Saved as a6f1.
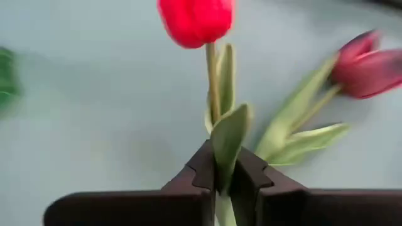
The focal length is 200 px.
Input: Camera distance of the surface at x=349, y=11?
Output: 17.9 cm
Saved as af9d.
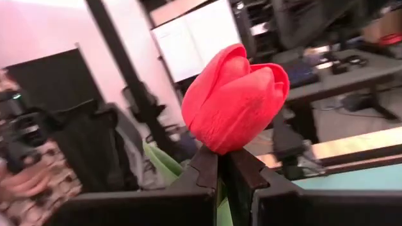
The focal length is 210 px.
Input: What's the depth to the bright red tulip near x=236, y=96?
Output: 8.6 cm
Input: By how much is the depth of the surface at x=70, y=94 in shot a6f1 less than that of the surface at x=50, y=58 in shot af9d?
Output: 192.5 cm
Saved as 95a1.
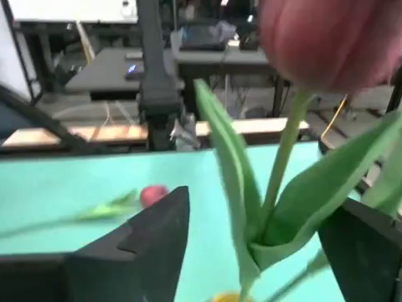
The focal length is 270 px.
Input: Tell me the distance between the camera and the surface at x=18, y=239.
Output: 40.9 cm
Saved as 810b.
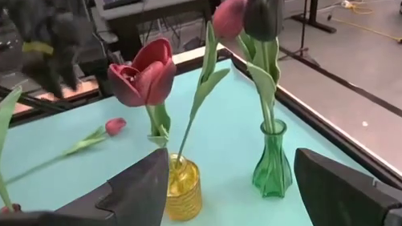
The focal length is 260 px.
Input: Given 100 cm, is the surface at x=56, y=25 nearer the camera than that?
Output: yes
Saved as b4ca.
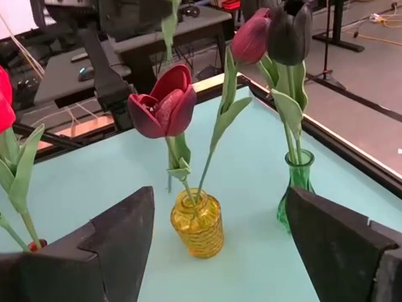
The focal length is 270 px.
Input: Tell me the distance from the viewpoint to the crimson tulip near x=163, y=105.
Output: 16.9 cm
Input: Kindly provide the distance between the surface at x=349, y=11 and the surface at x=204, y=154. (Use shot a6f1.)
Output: 19.2 cm
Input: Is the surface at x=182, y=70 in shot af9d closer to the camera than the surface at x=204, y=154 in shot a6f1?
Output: no
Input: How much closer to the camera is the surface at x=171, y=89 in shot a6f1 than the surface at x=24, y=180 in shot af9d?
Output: 27.4 cm
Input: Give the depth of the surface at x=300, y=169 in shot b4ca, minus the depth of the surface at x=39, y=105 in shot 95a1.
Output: -275.3 cm
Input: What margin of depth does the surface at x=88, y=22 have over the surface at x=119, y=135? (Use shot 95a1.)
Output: 220.1 cm
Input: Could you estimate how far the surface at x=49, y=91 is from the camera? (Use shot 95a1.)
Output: 328.7 cm
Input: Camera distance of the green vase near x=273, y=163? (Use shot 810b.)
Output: 38.7 cm
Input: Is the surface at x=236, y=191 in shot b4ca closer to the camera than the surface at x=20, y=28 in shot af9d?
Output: yes
